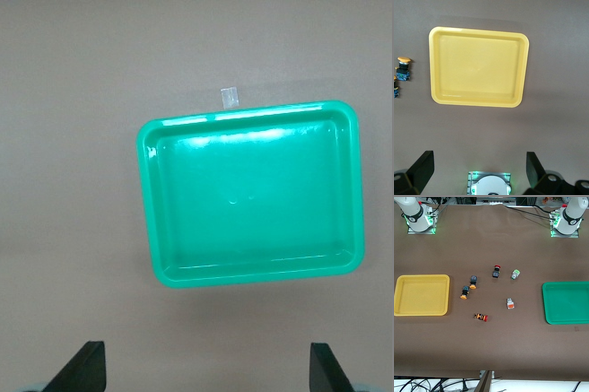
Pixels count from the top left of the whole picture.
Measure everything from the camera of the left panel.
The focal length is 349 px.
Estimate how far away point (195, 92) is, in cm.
54.1
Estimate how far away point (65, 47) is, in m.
0.537
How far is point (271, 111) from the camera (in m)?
0.512
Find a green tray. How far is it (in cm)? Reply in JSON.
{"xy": [250, 193], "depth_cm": 56.3}
